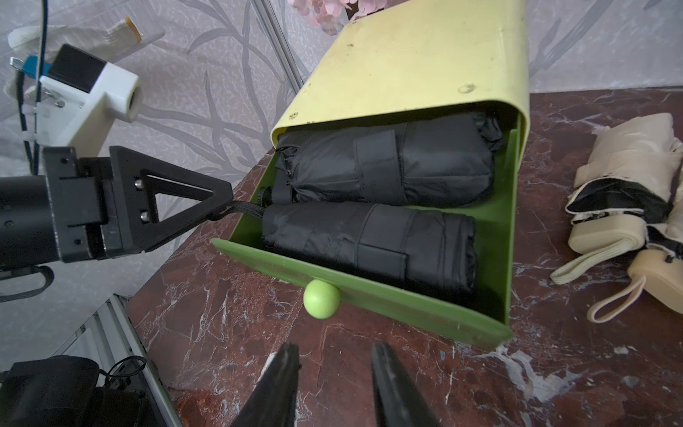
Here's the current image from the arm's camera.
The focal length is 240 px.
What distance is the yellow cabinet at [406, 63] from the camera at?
Looks like 7.5 inches.
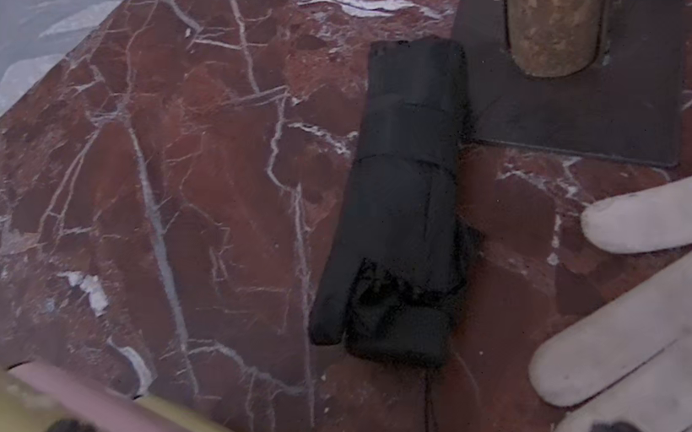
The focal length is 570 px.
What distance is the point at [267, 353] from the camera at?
Looks like 13.8 inches.
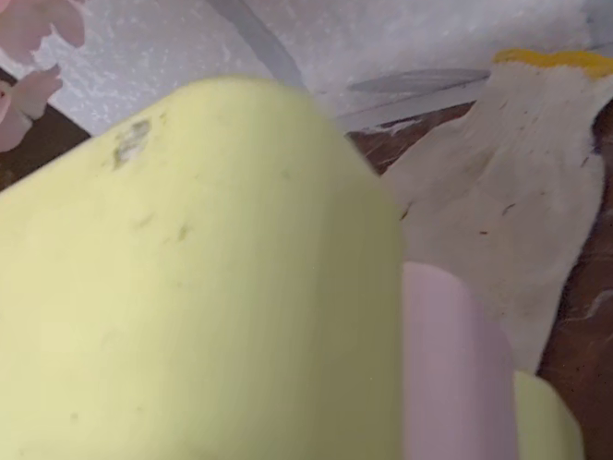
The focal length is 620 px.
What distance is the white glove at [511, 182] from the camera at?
Looks like 14.2 inches.
